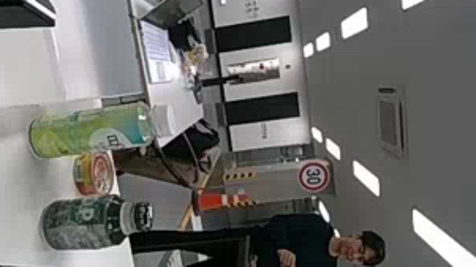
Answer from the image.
(1) So how long's the bottle at column 124, row 127?
Solution: 18 cm
(2) How wide is the bottle at column 124, row 127 from the gripper's point of view?
Solution: 5 cm
(3) What is the depth value of the bottle at column 124, row 127?
Solution: 42 cm
